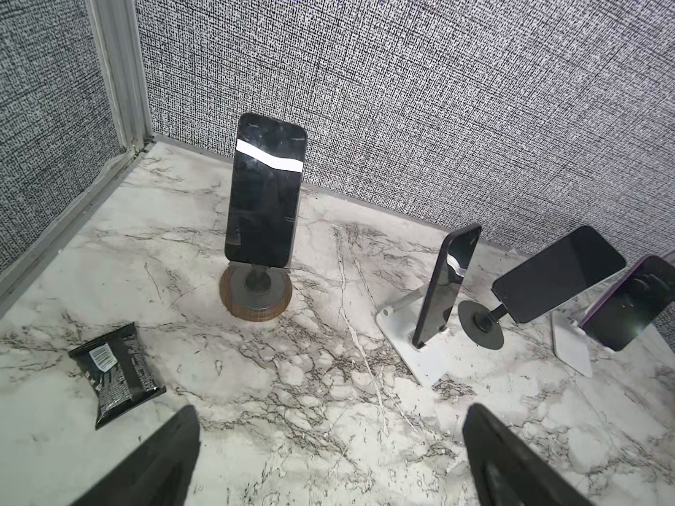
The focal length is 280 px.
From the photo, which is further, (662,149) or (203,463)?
(662,149)

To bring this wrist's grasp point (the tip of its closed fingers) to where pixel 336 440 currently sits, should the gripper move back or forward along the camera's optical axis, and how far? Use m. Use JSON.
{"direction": "forward", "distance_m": 0.206}

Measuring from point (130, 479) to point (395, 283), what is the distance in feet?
1.421

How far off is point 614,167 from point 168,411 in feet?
2.674

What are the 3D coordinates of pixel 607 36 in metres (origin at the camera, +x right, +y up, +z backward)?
(0.393, 0.296, -0.430)

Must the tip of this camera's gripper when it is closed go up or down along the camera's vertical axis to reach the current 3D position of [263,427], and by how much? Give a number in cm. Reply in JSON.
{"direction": "down", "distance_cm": 11.3}

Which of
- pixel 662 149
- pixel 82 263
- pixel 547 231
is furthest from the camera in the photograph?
pixel 547 231

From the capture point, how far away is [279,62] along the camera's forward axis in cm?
46.1

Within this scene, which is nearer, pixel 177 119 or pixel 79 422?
pixel 79 422

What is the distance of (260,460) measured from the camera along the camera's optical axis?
26.5 centimetres

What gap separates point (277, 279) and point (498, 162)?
47.9cm

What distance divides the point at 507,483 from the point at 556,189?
0.692m

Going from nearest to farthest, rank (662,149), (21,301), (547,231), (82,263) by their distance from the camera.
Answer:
(21,301)
(82,263)
(662,149)
(547,231)

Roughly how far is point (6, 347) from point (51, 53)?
32.7cm

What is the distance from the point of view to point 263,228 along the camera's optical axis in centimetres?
31.1

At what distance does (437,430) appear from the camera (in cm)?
34.1

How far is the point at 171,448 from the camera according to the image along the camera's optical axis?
0.076 m

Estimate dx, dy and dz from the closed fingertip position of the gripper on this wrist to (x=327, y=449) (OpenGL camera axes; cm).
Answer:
(-0.7, -13.8, -19.7)

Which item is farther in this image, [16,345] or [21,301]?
[21,301]

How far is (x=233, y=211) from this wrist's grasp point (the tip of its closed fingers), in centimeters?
25.2

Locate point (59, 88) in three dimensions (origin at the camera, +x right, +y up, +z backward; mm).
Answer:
(-363, 200, -364)

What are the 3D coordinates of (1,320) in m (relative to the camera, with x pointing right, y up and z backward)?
(-0.326, -0.061, -0.264)

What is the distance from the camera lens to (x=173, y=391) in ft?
0.904

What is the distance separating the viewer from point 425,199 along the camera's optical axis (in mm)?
623

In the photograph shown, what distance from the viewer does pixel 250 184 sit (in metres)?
0.299

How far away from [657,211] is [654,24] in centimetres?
38.5

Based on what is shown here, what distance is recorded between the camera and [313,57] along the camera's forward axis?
457 millimetres
